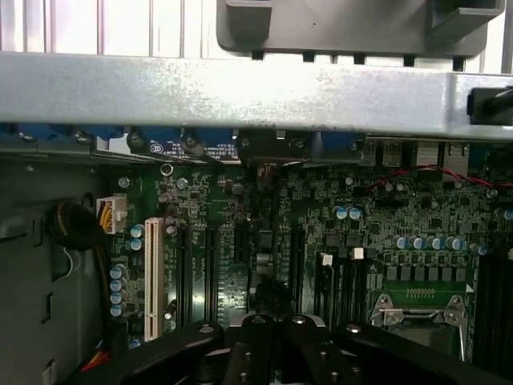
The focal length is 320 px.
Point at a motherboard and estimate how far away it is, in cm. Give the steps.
Position in the image: (378, 246)
Endpoints: (111, 249), (480, 265)
Span in the image = √((480 - 111)² + (265 - 249)²) = 369 px
Real span ≈ 27.4 cm
Depth = focal length · real span / span in the image = 320 · 27.4 / 369 = 23.8 cm
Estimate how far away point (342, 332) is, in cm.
9.9
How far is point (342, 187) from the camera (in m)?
0.23
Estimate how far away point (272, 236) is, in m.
0.23
